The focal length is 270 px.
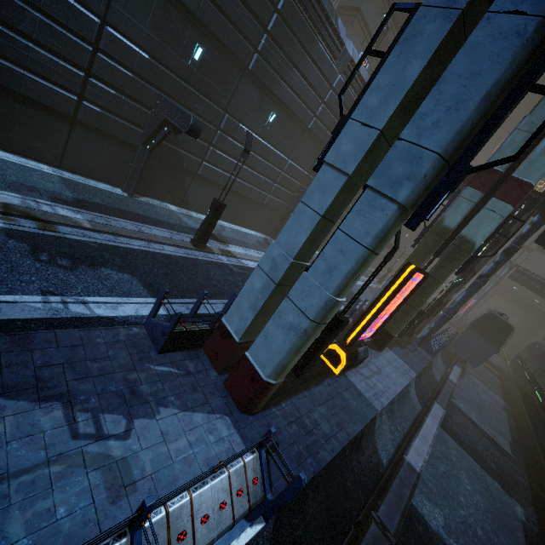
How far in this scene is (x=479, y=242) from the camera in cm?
1268

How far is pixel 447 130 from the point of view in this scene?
429 cm

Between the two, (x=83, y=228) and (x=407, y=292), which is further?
(x=407, y=292)

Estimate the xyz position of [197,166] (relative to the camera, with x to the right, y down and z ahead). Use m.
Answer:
(-4.31, -6.06, 15.58)

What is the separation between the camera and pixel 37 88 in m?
10.0

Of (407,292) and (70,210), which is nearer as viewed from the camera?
(70,210)

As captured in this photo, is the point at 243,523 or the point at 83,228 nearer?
the point at 243,523

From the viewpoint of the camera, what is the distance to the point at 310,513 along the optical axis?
6.11m

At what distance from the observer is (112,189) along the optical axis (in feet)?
43.8

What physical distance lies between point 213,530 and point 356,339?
23.3 feet

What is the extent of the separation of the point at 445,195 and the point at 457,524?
36.0ft

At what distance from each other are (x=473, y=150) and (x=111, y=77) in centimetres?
1324

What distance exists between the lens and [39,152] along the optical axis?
37.1ft

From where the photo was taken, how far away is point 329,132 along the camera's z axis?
20.2 meters

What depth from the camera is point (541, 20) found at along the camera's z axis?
3730 mm

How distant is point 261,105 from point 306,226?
1338 cm

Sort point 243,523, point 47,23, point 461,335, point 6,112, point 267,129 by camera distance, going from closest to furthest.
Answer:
point 243,523, point 47,23, point 6,112, point 267,129, point 461,335

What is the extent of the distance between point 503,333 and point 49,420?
98.2 feet

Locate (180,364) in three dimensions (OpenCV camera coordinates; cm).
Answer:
(-227, 225, 671)

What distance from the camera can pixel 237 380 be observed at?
650cm

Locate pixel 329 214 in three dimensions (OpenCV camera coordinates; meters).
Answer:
(1.19, -1.22, 5.71)

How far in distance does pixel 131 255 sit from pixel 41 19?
8.40m

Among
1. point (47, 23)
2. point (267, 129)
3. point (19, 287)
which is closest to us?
point (19, 287)
